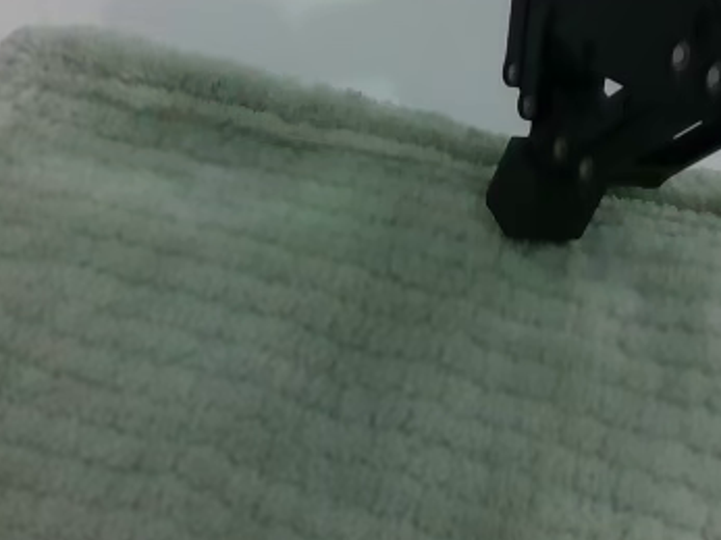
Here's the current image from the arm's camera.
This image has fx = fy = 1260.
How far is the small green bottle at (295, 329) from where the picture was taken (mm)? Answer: This image doesn't seem to have a small green bottle in it.
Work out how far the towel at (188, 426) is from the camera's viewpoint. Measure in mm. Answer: Looks like 257 mm.
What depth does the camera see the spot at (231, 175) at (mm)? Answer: Depth: 303 mm.
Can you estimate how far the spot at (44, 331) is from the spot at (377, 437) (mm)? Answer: Roughly 77 mm in a straight line.
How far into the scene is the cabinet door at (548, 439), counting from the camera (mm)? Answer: I don't see any cabinet door in this image.
